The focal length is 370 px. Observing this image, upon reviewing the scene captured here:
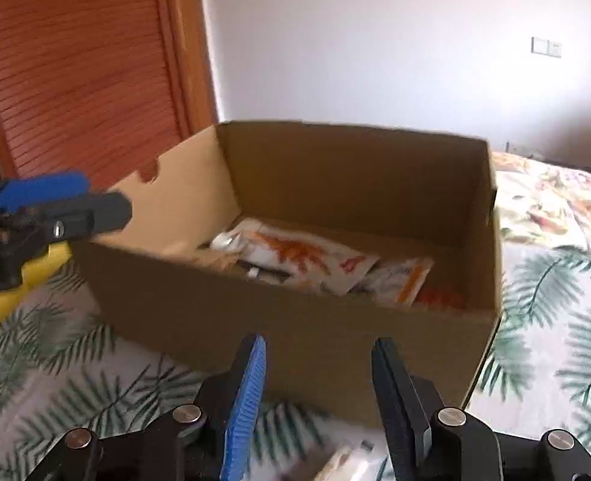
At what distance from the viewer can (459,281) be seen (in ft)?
1.048

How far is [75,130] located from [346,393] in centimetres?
100.0

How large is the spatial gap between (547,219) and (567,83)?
1169 mm

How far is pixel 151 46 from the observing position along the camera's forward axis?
1.050 metres

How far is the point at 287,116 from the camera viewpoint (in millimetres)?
2217

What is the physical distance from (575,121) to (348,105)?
1297 mm

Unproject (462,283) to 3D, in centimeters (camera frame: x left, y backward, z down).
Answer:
(-14.7, -30.3, 3.7)

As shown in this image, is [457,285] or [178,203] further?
[178,203]

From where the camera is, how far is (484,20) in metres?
1.443

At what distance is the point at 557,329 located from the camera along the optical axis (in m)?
0.261

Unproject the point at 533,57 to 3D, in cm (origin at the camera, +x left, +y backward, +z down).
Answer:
(-118.3, -142.9, -94.1)

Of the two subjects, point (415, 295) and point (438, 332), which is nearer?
point (438, 332)

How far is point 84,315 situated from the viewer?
1.137ft

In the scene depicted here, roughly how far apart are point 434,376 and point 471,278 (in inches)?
4.54

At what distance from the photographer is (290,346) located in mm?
199

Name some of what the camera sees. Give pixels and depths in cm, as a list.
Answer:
- pale snack packet (334, 477): 18.6 cm
- wooden wardrobe (56, 29): 71.2 cm
- open cardboard box (285, 313): 18.2 cm

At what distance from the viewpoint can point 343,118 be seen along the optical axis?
207.6 cm

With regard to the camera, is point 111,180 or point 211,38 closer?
point 111,180
